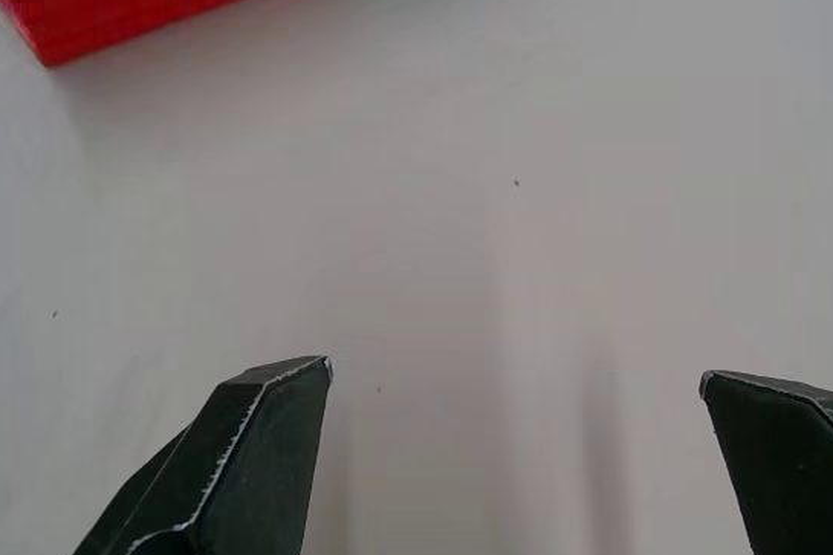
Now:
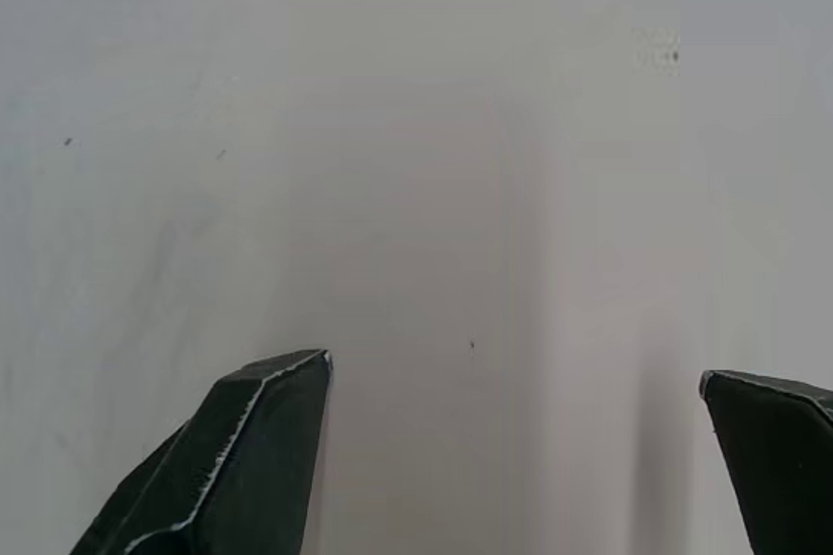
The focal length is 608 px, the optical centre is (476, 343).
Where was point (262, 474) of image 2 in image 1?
on the gripper
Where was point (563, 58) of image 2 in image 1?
[429, 193]
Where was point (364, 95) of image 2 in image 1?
[276, 244]
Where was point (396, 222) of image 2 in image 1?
[309, 334]
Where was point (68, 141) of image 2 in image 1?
[59, 309]
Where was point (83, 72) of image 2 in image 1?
[67, 258]
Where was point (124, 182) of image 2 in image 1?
[101, 332]
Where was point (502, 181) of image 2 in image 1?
[389, 292]
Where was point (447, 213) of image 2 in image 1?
[348, 322]
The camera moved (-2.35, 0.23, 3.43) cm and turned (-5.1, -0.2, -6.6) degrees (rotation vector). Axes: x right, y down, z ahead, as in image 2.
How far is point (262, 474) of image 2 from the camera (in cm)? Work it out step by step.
Same point in image 1: it moves with the camera, so can't triangulate
Estimated depth ~ 7.0 cm
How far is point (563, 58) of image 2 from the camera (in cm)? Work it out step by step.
Same point in image 1: (429, 193)
Lens distortion: small
Without the rotation = (429, 193) rotated by (5.1, 0.2, 6.6) degrees = (451, 130)
Shift in x = 451 - 563 = -112 px
Pixels from centre = 451 - 476 = -25 px
Depth = (focal length * move right - pixels from centre * move ahead) / shift = (608 * (-2.35) - (-25) * 3.43) / (-112) = (-1428.8 - (-85.75)) / (-112) = -1343.05 / (-112) = 12.0 cm
